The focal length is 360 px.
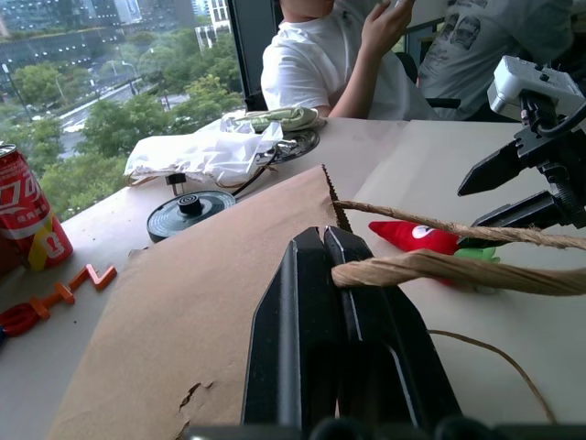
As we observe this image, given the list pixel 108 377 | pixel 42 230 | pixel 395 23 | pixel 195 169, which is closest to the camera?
pixel 108 377

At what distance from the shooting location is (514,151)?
261 millimetres

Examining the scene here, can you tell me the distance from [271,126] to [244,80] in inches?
22.34

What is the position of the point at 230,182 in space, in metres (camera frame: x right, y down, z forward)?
(-0.106, -0.061, 0.563)

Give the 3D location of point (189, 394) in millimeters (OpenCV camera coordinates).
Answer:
(-35, 54, 113)

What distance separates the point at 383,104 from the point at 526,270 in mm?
881

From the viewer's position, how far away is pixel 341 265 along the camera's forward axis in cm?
7.0

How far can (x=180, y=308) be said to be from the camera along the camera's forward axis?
0.520 feet

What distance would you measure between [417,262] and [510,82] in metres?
0.241

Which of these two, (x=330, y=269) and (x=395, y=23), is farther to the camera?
(x=395, y=23)

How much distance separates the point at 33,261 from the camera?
1.416 feet

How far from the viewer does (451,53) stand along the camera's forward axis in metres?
1.159

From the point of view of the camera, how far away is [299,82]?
872mm

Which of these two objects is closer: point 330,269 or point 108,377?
point 330,269

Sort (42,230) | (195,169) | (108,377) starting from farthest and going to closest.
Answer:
(195,169)
(42,230)
(108,377)

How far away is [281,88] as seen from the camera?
0.878 metres

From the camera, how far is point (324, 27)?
0.869m

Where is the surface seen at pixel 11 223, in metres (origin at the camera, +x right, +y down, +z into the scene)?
(-0.325, 0.002, 0.400)

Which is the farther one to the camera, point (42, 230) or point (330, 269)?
point (42, 230)

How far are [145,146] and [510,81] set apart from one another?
576 millimetres

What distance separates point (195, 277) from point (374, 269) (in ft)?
0.416

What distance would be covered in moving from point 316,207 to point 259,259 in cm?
3.2

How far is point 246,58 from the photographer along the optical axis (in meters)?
1.078
